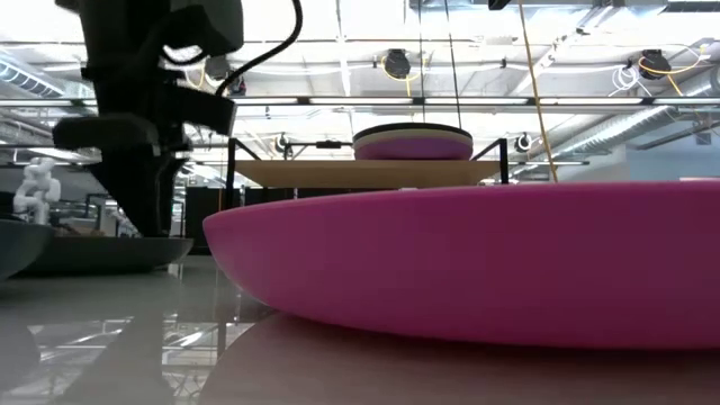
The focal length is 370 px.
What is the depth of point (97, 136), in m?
0.237
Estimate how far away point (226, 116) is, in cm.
32.2
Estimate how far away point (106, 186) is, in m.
0.289
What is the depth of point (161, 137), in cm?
27.5
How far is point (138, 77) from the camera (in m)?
0.299
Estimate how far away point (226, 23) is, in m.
0.288
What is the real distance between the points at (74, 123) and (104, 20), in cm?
10.9
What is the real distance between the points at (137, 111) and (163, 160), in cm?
5.5
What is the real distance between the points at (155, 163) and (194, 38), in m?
0.104
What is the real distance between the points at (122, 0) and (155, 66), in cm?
5.3
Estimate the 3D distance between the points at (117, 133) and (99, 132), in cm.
1.0
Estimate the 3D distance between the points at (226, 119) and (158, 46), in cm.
8.3
